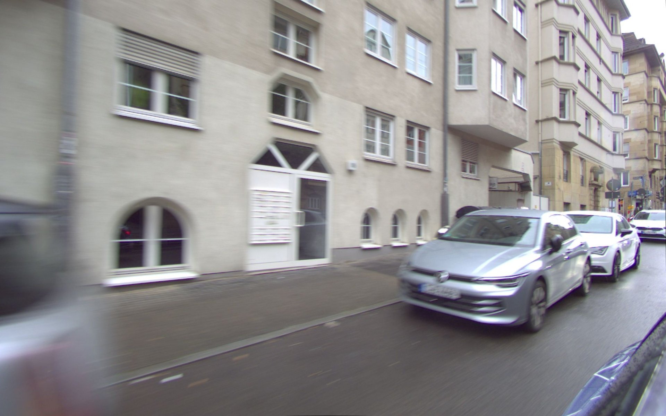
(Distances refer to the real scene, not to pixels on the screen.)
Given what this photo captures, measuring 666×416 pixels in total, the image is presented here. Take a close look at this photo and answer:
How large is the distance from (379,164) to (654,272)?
6814 mm

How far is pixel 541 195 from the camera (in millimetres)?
17316

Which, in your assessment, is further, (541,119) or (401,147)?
(541,119)

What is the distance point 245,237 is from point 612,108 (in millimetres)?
32308

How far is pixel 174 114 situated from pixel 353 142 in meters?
4.21

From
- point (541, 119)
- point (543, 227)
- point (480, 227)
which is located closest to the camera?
point (543, 227)

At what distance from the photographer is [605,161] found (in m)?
25.3

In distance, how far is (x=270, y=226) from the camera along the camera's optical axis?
23.3 ft

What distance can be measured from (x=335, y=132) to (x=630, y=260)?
717 cm

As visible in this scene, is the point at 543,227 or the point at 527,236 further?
the point at 527,236

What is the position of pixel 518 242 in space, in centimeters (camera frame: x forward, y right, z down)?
(482, 266, 51)

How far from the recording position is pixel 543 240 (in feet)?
15.2

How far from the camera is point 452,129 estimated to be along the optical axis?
11.7 metres

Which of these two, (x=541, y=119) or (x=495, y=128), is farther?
(x=541, y=119)

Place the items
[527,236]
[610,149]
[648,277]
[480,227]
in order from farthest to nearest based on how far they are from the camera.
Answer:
[610,149] → [648,277] → [480,227] → [527,236]

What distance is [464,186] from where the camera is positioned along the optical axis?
12100 millimetres

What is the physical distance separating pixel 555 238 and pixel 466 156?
26.9 feet

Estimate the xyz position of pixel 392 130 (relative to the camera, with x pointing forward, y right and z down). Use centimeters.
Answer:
(973, 179, -200)

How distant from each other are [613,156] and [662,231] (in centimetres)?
1456

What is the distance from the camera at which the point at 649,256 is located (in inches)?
415

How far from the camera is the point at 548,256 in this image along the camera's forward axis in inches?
178

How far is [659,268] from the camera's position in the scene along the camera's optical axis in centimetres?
869

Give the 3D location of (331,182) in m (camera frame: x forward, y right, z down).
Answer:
(8.22, 0.07, -0.49)
